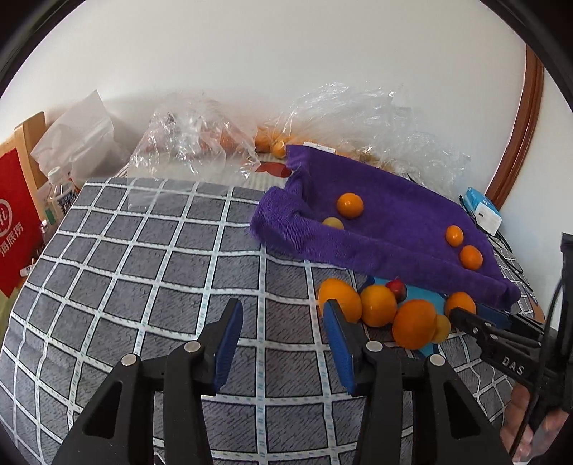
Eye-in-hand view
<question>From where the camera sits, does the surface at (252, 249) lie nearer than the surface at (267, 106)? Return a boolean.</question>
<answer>true</answer>
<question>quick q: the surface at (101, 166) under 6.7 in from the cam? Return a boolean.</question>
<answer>false</answer>
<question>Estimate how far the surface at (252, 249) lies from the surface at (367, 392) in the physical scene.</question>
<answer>5.9 in</answer>
